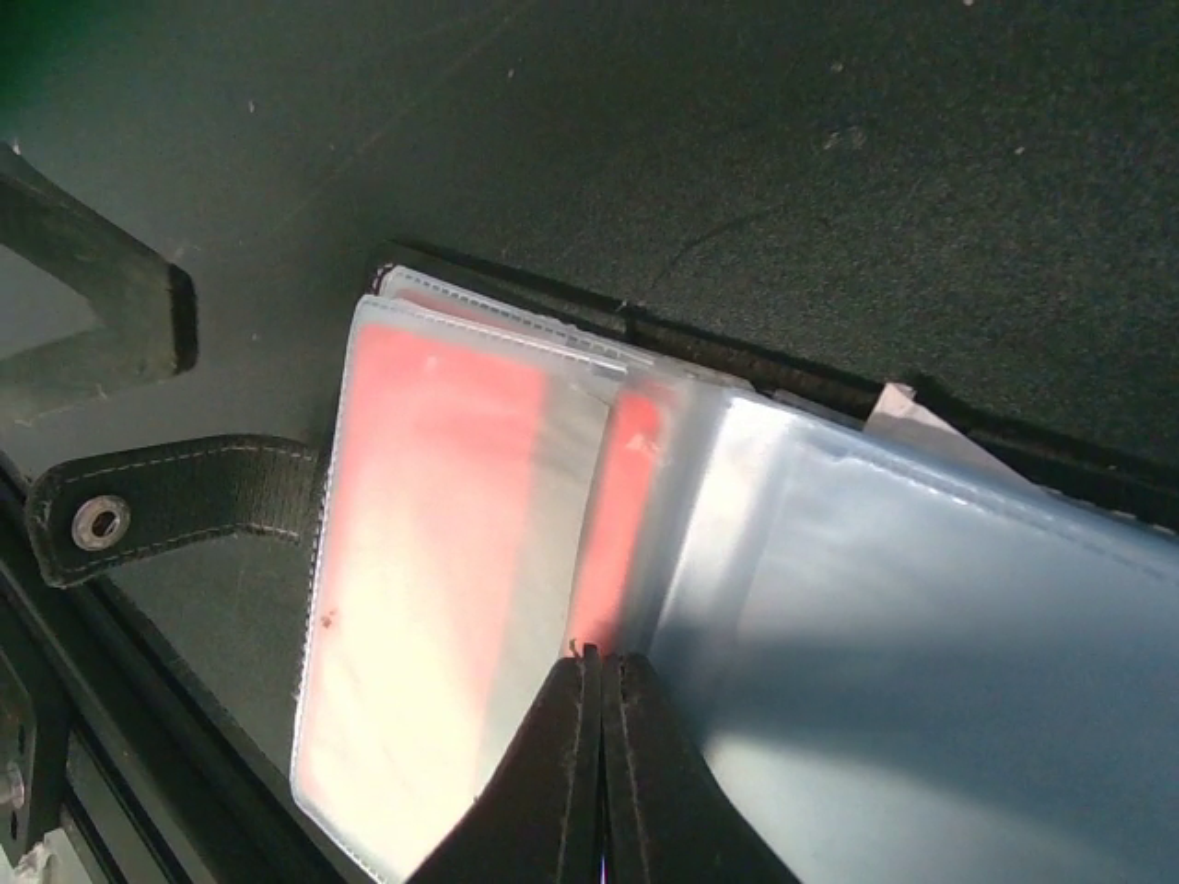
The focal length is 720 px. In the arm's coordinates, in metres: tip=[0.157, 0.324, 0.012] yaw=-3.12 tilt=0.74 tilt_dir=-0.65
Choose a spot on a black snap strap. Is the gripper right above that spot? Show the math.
Black snap strap: at (166, 507)
Going straight down, the gripper lands at: (635, 678)
Offset right in the picture ≈ -0.078 m
Offset up in the picture ≈ 0.023 m
Picture right, in the arm's axes = (cos(yaw), sin(yaw)) = (cos(-3.12), sin(-3.12)) = (-1.000, -0.022)
Picture up, in the arm's axes = (-sin(yaw), cos(yaw)) = (0.022, -1.000)
Move = offset right × picture right + offset up × picture up = -0.078 × (-1.000, -0.022) + 0.023 × (0.022, -1.000) = (0.079, -0.021) m
New position = tip + move = (0.157, 0.324) + (0.079, -0.021) = (0.236, 0.303) m
Length of the move = √(0.079² + (-0.021)²) = 0.082 m
Lined up (within 0.02 m)? 0.082 ≥ 0.02, so no
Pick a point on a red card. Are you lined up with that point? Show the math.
Red card: at (452, 553)
Going straight down, the gripper lands at: (635, 678)
Offset right in the picture ≈ -0.026 m
Offset up in the picture ≈ 0.017 m
Picture right, in the arm's axes = (cos(yaw), sin(yaw)) = (cos(-3.12), sin(-3.12)) = (-1.000, -0.022)
Picture up, in the arm's axes = (-sin(yaw), cos(yaw)) = (0.022, -1.000)
Move = offset right × picture right + offset up × picture up = -0.026 × (-1.000, -0.022) + 0.017 × (0.022, -1.000) = (0.026, -0.016) m
New position = tip + move = (0.157, 0.324) + (0.026, -0.016) = (0.183, 0.308) m
Length of the move = √(0.026² + (-0.016)²) = 0.031 m
Lined up (within 0.02 m)? 0.031 ≥ 0.02, so no
